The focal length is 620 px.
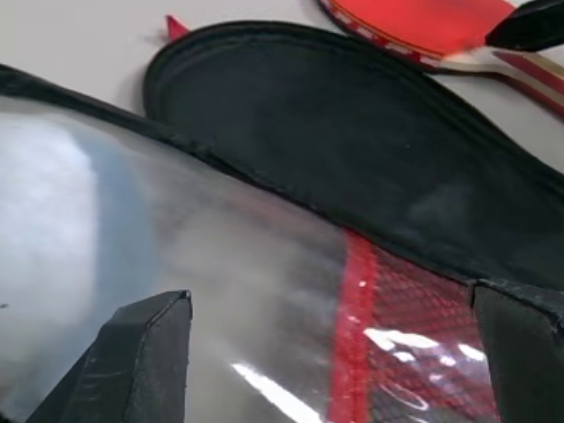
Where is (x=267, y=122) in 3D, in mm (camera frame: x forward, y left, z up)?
(304, 7, 43)

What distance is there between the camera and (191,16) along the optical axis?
37.4 cm

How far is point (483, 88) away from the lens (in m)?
0.398

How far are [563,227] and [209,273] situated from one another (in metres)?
0.178

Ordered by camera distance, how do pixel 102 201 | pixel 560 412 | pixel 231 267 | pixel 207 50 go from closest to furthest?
1. pixel 560 412
2. pixel 102 201
3. pixel 231 267
4. pixel 207 50

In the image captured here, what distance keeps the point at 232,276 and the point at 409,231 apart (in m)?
0.087

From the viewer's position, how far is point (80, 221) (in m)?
0.144

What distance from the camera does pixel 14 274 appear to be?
0.133 metres

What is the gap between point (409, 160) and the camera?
12.28 inches

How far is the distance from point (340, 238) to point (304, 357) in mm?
60

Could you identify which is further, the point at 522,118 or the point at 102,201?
the point at 522,118

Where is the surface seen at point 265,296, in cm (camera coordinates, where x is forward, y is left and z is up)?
(22.0, 0.6, -3.1)

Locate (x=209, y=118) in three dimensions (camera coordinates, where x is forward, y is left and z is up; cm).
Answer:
(29.3, 3.4, 4.4)

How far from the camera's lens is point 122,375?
71 millimetres

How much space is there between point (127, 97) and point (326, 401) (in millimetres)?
182

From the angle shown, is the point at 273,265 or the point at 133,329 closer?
the point at 133,329

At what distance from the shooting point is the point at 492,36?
1.285 ft

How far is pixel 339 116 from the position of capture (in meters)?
0.325

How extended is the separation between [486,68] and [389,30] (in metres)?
0.065

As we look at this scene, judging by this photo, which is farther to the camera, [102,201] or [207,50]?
[207,50]

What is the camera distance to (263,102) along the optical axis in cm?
31.6

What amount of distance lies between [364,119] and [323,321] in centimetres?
14.7

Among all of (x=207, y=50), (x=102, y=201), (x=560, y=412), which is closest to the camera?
(x=560, y=412)
